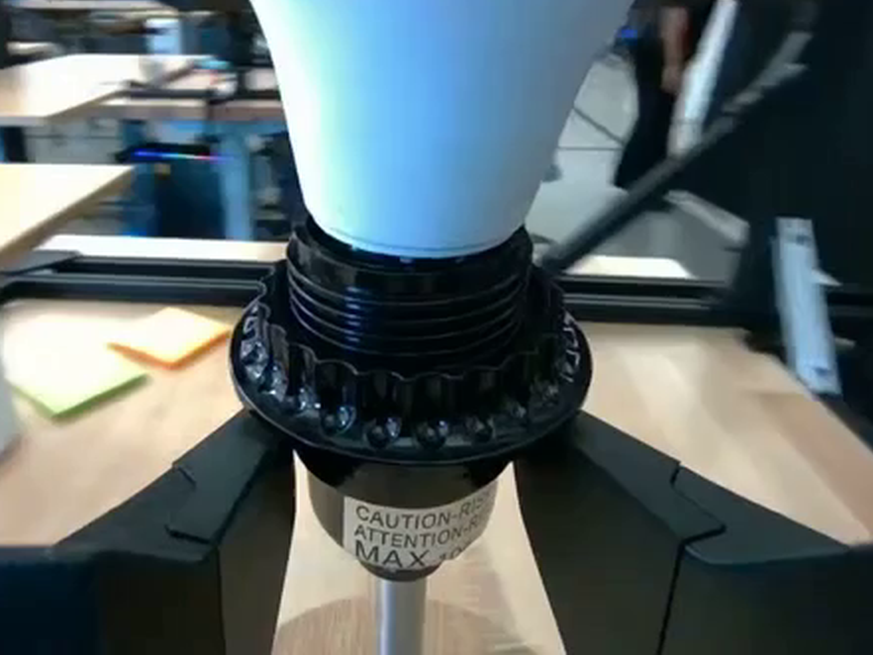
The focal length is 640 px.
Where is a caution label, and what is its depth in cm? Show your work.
Pixel: (402, 539)
Opposite edges: (342, 539), (488, 521)
Span in pixels = sqrt((488 - 342)**2 + (539 - 521)**2) = 147 px
Physical span ~ 2.3 cm
Distance from the camera = focal length * physical span / span in pixels = 640 * 2.3 / 147 = 10.0 cm
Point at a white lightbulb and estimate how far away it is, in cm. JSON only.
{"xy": [438, 38], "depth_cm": 6.1}
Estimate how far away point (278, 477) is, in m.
0.083
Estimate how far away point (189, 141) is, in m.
2.477
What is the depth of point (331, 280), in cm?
8.0
